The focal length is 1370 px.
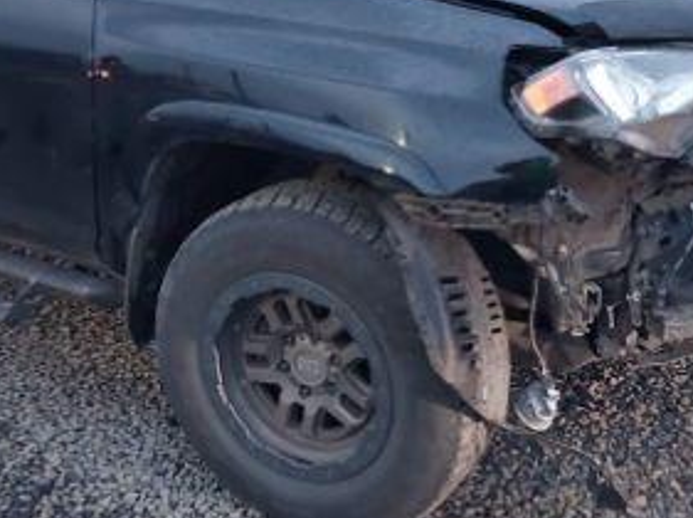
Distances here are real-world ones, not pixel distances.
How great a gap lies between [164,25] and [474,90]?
2.78 ft

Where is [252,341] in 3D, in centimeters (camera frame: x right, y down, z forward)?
(-23, 20, 342)

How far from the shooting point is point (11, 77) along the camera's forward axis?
11.8 ft

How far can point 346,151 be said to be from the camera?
9.82 feet

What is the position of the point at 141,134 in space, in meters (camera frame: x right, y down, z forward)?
(-0.51, -0.31, 3.37)

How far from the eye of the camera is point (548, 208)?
2.89 m

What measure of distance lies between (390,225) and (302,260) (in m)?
0.23

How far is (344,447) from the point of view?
336 cm

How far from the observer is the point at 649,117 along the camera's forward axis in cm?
289

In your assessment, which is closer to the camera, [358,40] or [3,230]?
[358,40]

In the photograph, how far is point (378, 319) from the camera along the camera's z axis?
3110 mm

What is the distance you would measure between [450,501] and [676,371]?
3.39 ft

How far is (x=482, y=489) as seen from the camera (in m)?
3.61

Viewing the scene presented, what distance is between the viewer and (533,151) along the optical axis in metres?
2.86

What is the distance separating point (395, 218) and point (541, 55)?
1.59 feet

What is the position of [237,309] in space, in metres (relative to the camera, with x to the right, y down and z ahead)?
(-0.27, 0.12, 3.37)

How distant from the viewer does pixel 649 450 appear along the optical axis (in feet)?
12.5

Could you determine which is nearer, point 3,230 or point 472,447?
point 472,447

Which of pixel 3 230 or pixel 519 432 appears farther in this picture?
pixel 3 230

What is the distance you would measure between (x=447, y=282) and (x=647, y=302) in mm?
438

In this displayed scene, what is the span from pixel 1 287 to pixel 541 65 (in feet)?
8.68
